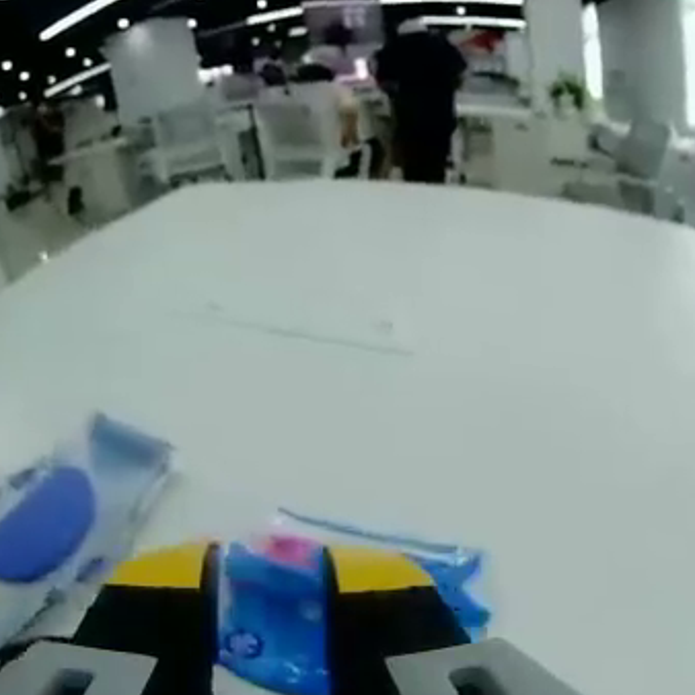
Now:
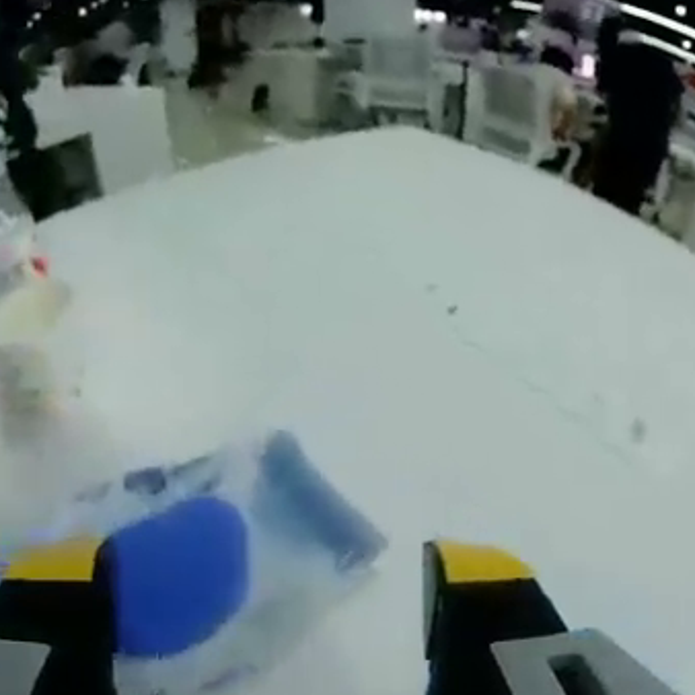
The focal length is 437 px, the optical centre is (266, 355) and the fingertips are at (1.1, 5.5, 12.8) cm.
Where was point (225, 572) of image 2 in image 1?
[78, 508]
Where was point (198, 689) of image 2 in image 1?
[73, 585]
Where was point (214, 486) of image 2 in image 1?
[63, 460]
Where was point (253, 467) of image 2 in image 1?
[87, 439]
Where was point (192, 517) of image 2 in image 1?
[52, 484]
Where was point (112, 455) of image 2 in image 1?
out of view
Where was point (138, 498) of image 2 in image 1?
[20, 488]
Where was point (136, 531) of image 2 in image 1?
[17, 507]
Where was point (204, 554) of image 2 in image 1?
[63, 503]
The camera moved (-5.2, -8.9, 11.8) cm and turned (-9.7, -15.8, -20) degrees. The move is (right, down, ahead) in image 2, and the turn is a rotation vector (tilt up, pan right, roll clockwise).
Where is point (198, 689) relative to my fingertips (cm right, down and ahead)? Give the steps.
Same point in image 1: (73, 585)
Lens distortion: too large to triangulate
Estimated depth ≈ 15.2 cm
Right of the camera ≈ -3.0 cm
Down from the camera ≈ 15.0 cm
From the fingertips = (right, down, depth) - fingertips = (-3.0, 15.0, 15.2) - (1.1, 5.5, 12.8) = (-4.1, 9.5, 2.4) cm
Would the fingertips close on that exact spot? no
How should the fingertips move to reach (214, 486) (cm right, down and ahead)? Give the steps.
Same point in image 1: (63, 460)
Lens distortion: noticeable, but triangulation still works here
Without the rotation = (63, 460) rotated by (9.7, 15.8, 20) degrees = (187, 331)
Parallax in y = 331 - 486 = -155 px
Pixels from centre = 331 - 355 = -24 px
Depth = (focal length × move down - pixels from centre × move ahead) / parallax = (437 × (-8.9) - (-24) × 11.8) / (-155) = (-3889.3 - (-283.2)) / (-155) = -3606.1 / (-155) = 23.3 cm
Right of the camera ≈ -2.8 cm
Down from the camera ≈ 7.2 cm
From the fingertips = (right, down, depth) - fingertips = (-2.8, 7.2, 23.3) - (1.1, 5.5, 12.8) = (-3.9, 1.7, 10.5) cm
Would the fingertips close on that exact spot? no
